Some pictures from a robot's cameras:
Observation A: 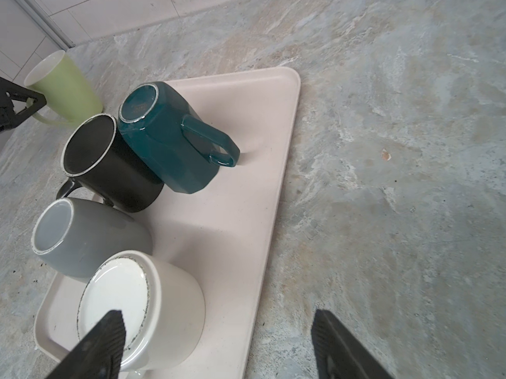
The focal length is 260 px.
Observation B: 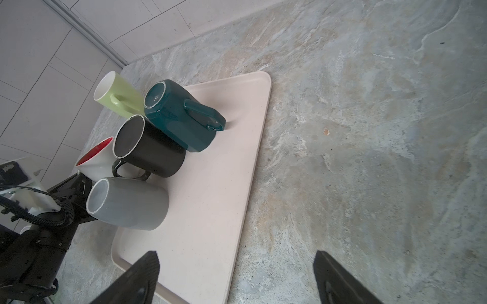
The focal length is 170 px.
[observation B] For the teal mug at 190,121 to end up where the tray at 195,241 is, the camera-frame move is 0.012 meters to the right, 0.183 meters down and 0.011 meters back.
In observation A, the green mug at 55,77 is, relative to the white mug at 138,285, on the left.
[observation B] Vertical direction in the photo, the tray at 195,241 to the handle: up.
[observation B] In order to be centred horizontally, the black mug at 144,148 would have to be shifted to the right.
